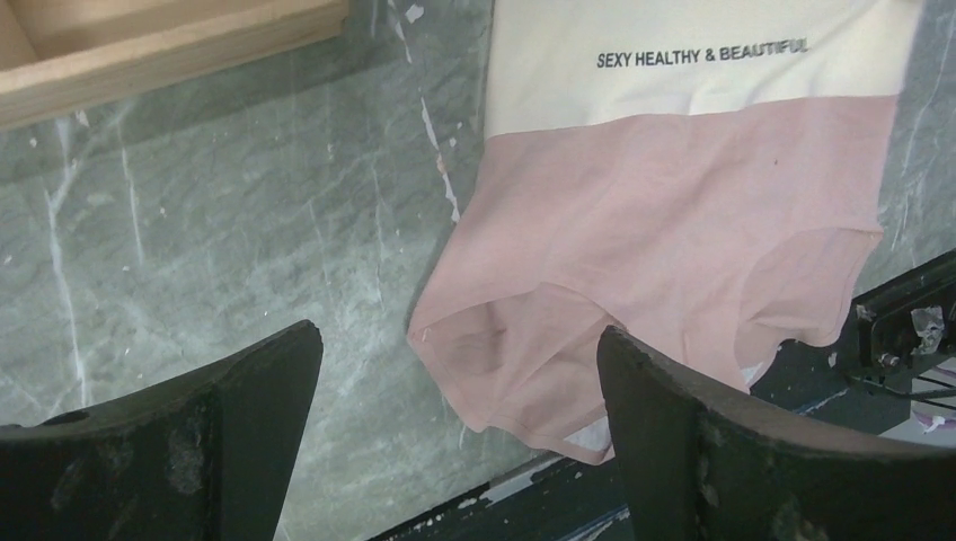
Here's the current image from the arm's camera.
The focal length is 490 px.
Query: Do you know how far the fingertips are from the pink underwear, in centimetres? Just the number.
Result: 19.2
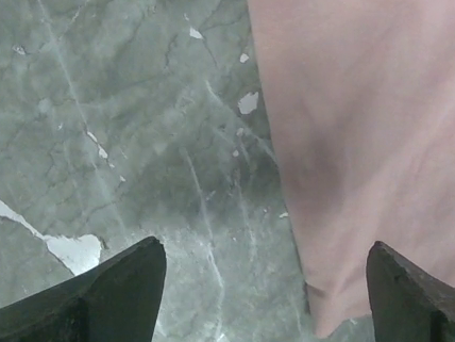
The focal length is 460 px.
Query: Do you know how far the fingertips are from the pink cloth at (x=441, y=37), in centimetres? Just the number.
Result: 10.4
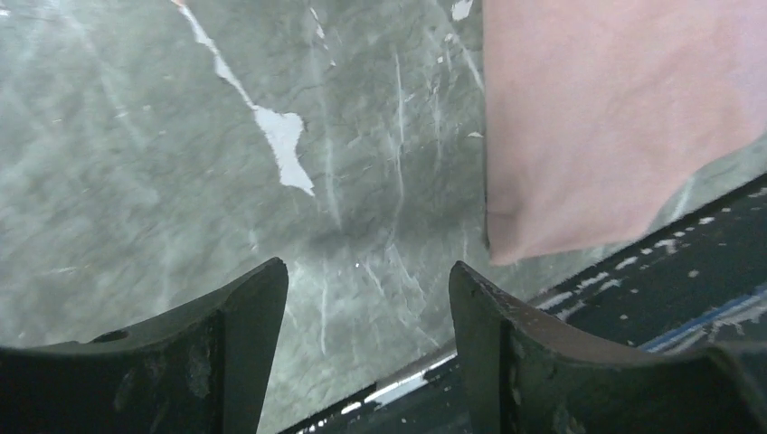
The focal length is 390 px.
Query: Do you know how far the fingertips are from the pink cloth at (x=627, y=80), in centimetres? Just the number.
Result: 13.0
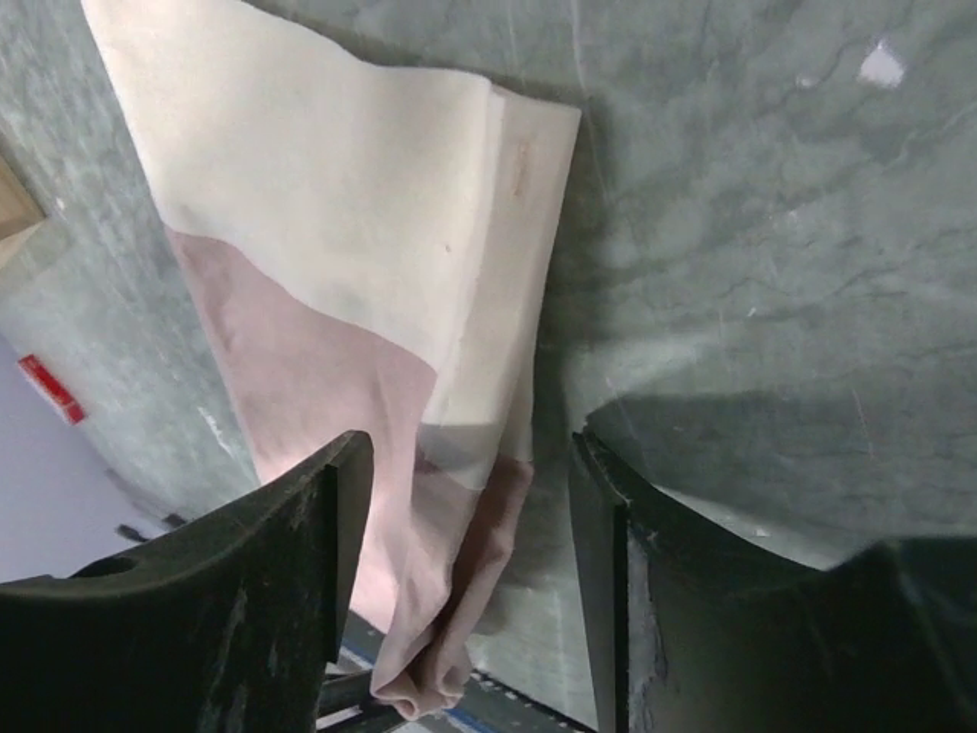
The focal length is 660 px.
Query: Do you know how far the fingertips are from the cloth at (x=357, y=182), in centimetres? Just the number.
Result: 6.3
